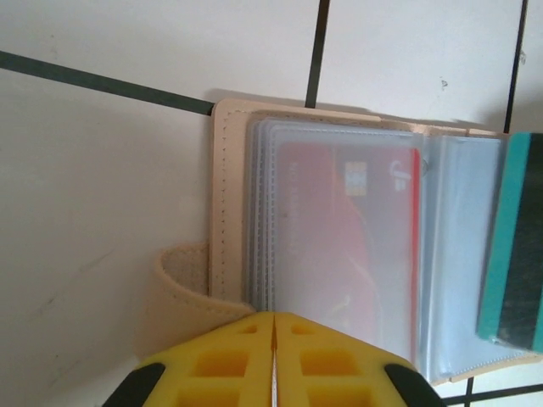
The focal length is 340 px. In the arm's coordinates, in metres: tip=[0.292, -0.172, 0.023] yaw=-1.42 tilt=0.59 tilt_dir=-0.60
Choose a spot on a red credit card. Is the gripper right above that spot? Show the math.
Red credit card: at (348, 220)
Going straight down, the gripper lands at: (256, 311)
Error right in the picture ≈ 0.029 m
Error up in the picture ≈ 0.028 m
Picture right, in the arm's axes = (cos(yaw), sin(yaw)) = (cos(-1.42), sin(-1.42)) = (0.150, -0.989)
Picture up, in the arm's axes = (-sin(yaw), cos(yaw)) = (0.989, 0.150)
Move = error right × picture right + error up × picture up = 0.029 × (0.150, -0.989) + 0.028 × (0.989, 0.150) = (0.032, -0.024) m
New position = tip + move = (0.292, -0.172) + (0.032, -0.024) = (0.324, -0.196) m
Distance to move = √(0.032² + (-0.024)²) = 0.040 m
Lined up (within 0.02 m)? 0.040 ≥ 0.02, so no
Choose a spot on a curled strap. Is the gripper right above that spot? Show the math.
Curled strap: at (182, 280)
Going straight down, the gripper lands at: (256, 311)
Error right in the picture ≈ -0.023 m
Error up in the picture ≈ 0.013 m
Picture right, in the arm's axes = (cos(yaw), sin(yaw)) = (cos(-1.42), sin(-1.42)) = (0.150, -0.989)
Picture up, in the arm's axes = (-sin(yaw), cos(yaw)) = (0.989, 0.150)
Move = error right × picture right + error up × picture up = -0.023 × (0.150, -0.989) + 0.013 × (0.989, 0.150) = (0.009, 0.025) m
New position = tip + move = (0.292, -0.172) + (0.009, 0.025) = (0.301, -0.147) m
Distance to move = √(0.009² + 0.025²) = 0.027 m
Lined up (within 0.02 m)? 0.027 ≥ 0.02, so no
